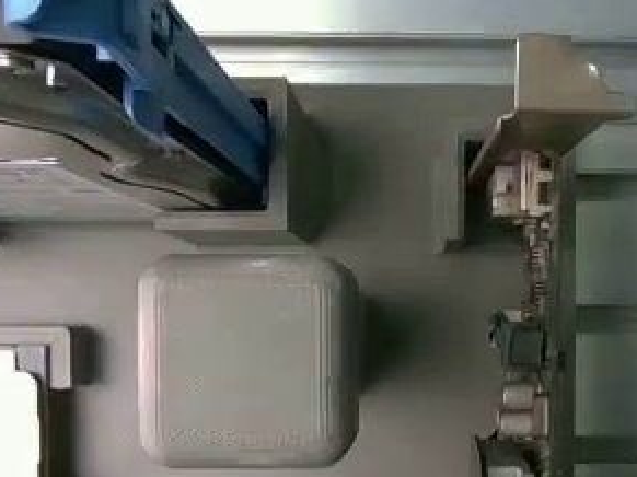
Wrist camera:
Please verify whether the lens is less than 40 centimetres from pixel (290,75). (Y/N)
Y.

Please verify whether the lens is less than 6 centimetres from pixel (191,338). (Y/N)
N.

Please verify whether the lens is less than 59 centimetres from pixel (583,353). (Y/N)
Y.

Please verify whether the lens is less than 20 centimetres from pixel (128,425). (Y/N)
N.

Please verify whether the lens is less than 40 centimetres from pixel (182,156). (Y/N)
Y.

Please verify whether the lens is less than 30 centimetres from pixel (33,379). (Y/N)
Y.

